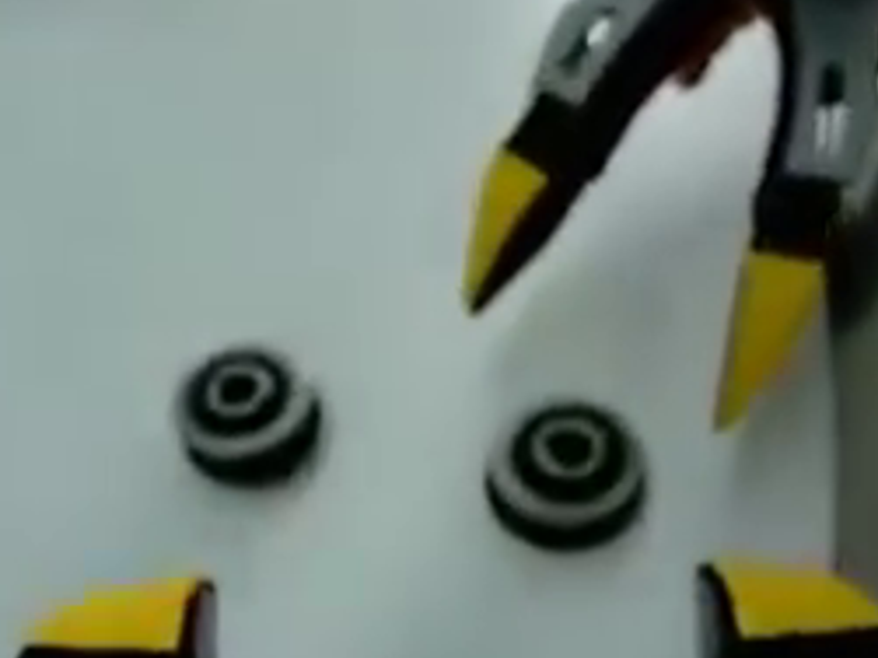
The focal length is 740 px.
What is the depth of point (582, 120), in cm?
21.4
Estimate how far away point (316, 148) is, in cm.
33.9
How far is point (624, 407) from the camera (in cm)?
22.0
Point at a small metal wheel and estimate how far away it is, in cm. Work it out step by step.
Location: (564, 477)
Edges: (487, 476), (645, 476)
Size in pixels = 645 - 487 = 158 px
Real size ≈ 4.1 cm
Depth = focal length · real size / size in pixels = 740 · 4.1 / 158 = 19.2 cm
